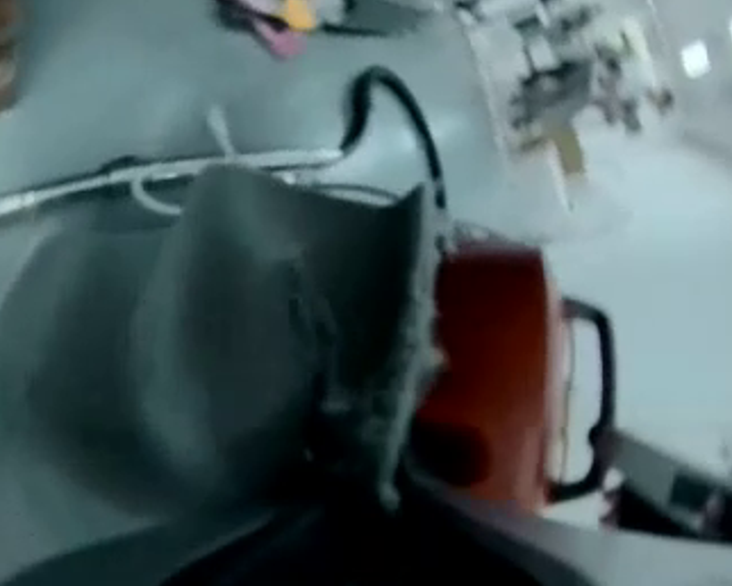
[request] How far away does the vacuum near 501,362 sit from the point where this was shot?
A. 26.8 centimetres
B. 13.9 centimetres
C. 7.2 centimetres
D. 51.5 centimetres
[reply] B. 13.9 centimetres
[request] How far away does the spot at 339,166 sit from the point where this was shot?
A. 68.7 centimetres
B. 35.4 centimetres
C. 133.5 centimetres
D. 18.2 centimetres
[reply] A. 68.7 centimetres
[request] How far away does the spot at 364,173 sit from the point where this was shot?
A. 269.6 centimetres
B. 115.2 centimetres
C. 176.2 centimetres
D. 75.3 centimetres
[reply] D. 75.3 centimetres
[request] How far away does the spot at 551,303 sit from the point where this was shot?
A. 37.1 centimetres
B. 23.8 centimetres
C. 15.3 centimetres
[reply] C. 15.3 centimetres
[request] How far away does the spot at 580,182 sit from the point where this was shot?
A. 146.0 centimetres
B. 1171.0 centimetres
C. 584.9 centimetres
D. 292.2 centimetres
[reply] D. 292.2 centimetres
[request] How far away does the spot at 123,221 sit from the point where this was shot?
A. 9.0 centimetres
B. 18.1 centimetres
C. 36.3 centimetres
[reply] C. 36.3 centimetres
